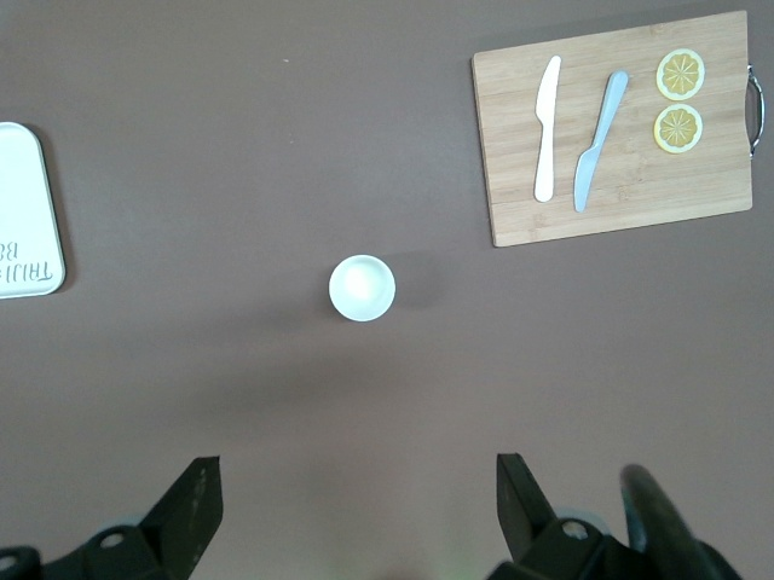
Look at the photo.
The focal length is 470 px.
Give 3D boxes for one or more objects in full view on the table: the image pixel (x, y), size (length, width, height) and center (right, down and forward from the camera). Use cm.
1. white cup: [362, 288], [7.4, 7.3, 7.1], [-2.8, -0.7, 58.0] cm

